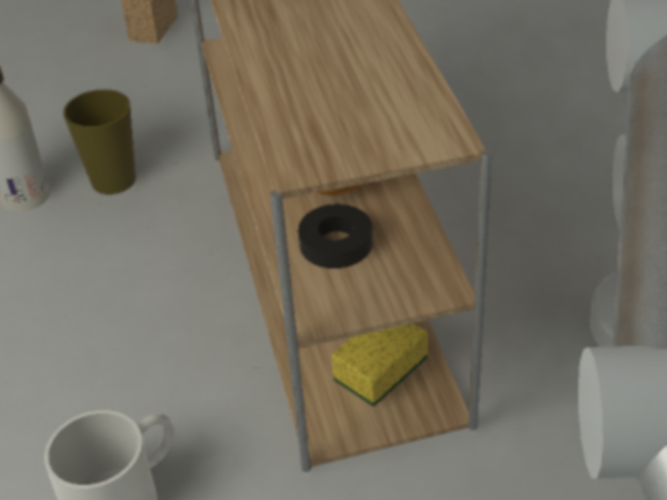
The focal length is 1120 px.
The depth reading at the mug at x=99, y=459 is 1051 mm.
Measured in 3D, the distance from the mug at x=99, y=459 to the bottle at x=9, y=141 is 421 mm.
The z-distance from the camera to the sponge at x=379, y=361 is 1088 mm.
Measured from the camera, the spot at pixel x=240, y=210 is 1324 mm away.
